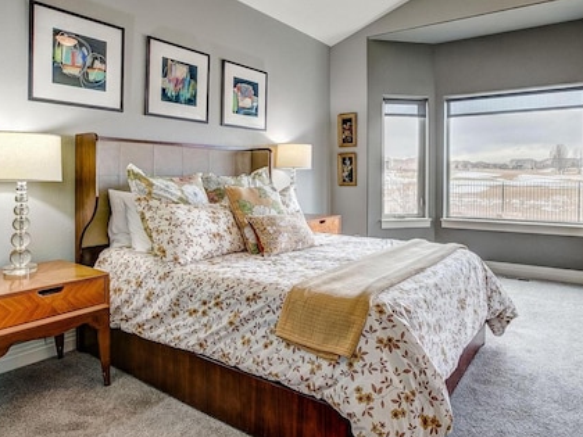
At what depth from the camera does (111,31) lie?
2.89 m

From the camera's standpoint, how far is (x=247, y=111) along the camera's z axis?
13.1 ft

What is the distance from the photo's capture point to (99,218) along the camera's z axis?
2834 millimetres

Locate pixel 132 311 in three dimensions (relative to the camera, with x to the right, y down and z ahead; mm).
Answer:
(-861, 501, 2373)

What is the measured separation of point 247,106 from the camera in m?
3.99

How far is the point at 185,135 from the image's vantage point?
3.47 meters

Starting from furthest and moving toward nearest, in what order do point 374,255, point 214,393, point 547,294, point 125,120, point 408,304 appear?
1. point 547,294
2. point 125,120
3. point 374,255
4. point 214,393
5. point 408,304

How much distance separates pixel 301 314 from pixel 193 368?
76 cm

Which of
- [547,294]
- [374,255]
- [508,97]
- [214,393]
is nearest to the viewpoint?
[214,393]

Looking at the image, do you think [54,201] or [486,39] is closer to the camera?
[54,201]

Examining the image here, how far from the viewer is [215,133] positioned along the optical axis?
373 cm

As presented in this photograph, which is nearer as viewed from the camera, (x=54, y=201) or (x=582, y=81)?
(x=54, y=201)

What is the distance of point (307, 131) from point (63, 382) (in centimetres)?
333

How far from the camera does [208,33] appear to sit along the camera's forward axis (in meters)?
3.56

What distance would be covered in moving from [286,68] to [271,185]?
164 cm

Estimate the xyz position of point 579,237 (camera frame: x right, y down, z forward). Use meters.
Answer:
(3.12, 0.21, 4.34)

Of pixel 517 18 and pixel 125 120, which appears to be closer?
pixel 125 120

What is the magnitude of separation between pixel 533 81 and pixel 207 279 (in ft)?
14.2

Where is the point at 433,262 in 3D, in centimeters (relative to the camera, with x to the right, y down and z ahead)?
(76, 23, 219)

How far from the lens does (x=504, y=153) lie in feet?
15.5

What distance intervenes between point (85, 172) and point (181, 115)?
95 cm

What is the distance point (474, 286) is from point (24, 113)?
2850 millimetres

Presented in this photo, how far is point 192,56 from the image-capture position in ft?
11.2
